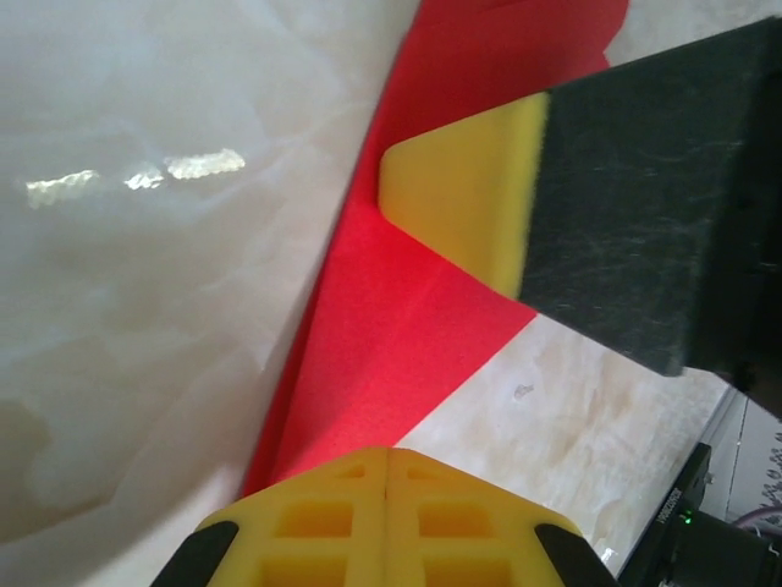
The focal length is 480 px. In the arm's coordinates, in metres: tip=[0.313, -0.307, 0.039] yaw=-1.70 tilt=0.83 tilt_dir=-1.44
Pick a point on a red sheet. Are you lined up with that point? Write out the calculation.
Red sheet: at (397, 327)
Spot straight below the gripper: (312, 429)
Gap right in the picture ~ 0.027 m
Gap up in the picture ~ 0.018 m
Picture right, in the arm's axes = (cos(yaw), sin(yaw)) = (cos(-1.70), sin(-1.70)) = (-0.129, -0.992)
Picture up, in the arm's axes = (-sin(yaw), cos(yaw)) = (0.992, -0.129)
Move = gap right * picture right + gap up * picture up = 0.027 * (-0.129, -0.992) + 0.018 * (0.992, -0.129) = (0.014, -0.029) m
Goal = tip + move = (0.313, -0.307) + (0.014, -0.029) = (0.327, -0.336) m
Length of the move = sqrt(0.014**2 + (-0.029)**2) = 0.032 m
Lined up (within 0.02 m)? 0.032 >= 0.02, so no
